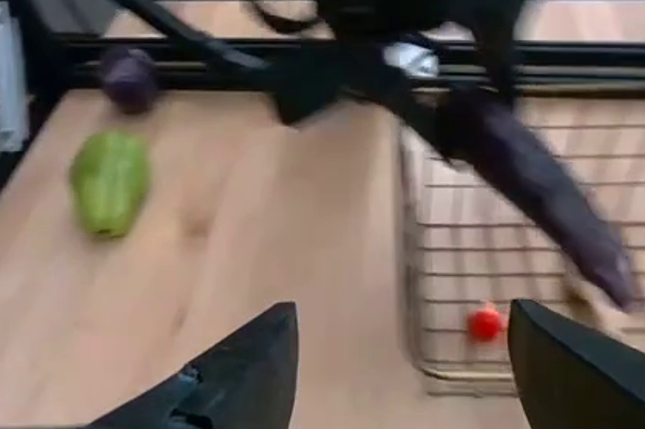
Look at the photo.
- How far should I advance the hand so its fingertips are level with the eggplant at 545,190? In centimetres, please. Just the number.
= 16.2
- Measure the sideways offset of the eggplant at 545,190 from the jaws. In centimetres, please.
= right 9.2
